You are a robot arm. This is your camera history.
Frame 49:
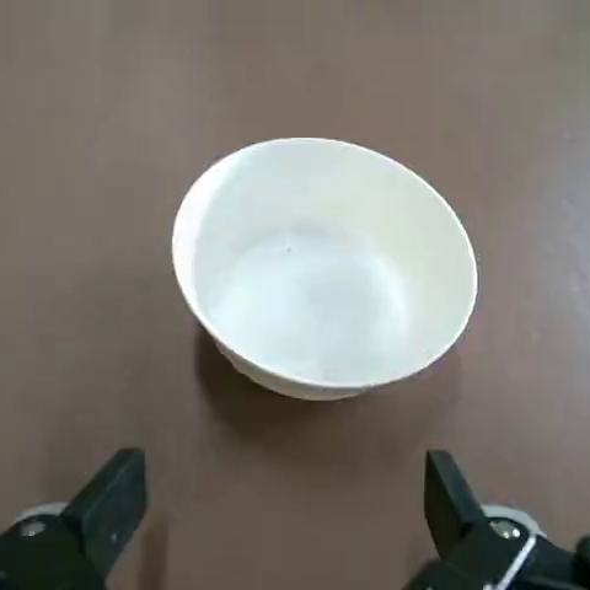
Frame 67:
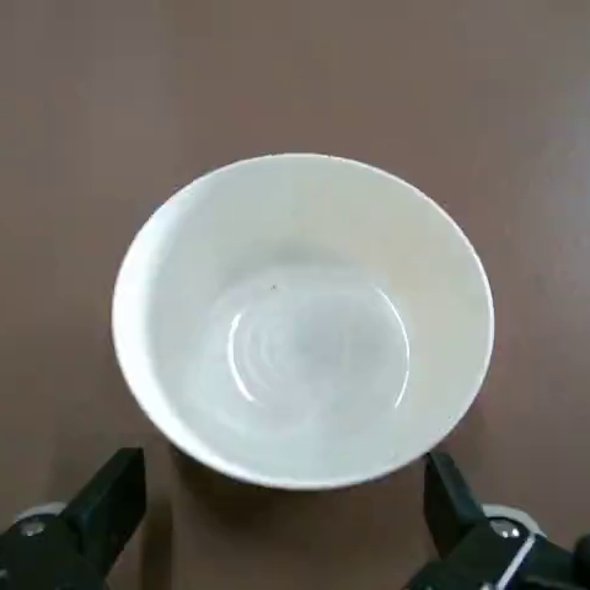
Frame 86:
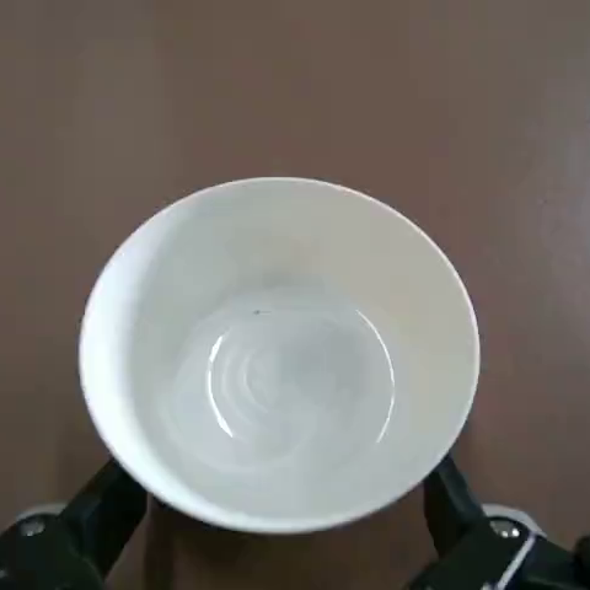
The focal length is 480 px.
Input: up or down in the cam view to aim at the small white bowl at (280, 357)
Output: up
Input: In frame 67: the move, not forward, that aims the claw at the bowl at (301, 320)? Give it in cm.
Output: 0 centimeters to the right, then 4 centimeters up
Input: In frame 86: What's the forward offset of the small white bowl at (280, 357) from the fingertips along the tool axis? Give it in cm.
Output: 4 centimeters
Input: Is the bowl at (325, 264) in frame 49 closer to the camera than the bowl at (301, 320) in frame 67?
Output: nope
